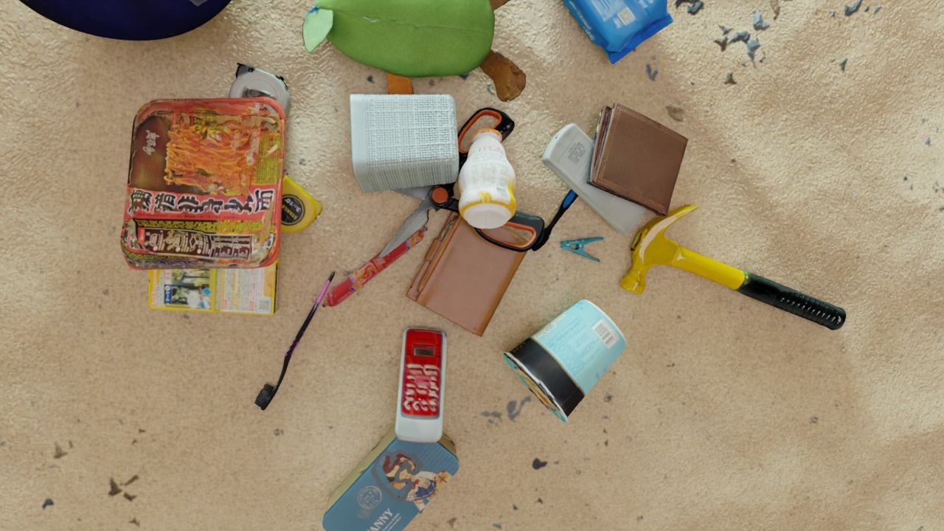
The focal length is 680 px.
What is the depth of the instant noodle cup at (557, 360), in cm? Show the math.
Edge pixels: (531, 392), (611, 319)
True size ~ 13.1 cm
Apparent size = sqrt((611 - 531)**2 + (392 - 319)**2) = 108 px
Distance = focal length * true size / apparent size = 680 * 13.1 / 108 = 82.5 cm
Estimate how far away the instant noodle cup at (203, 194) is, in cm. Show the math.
Edge pixels: (203, 98), (203, 268)
True size ~ 18.1 cm
Apparent size = 268 - 98 = 170 px
Distance = focal length * true size / apparent size = 680 * 18.1 / 170 = 72.4 cm
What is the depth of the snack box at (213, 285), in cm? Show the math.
Edge pixels: (148, 287), (276, 287)
True size ~ 14.7 cm
Apparent size = 276 - 148 = 128 px
Distance = focal length * true size / apparent size = 680 * 14.7 / 128 = 78.1 cm
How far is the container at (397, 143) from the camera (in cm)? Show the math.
Edge pixels: (350, 142), (457, 142)
True size ~ 11.7 cm
Apparent size = 457 - 350 = 107 px
Distance = focal length * true size / apparent size = 680 * 11.7 / 107 = 74.4 cm
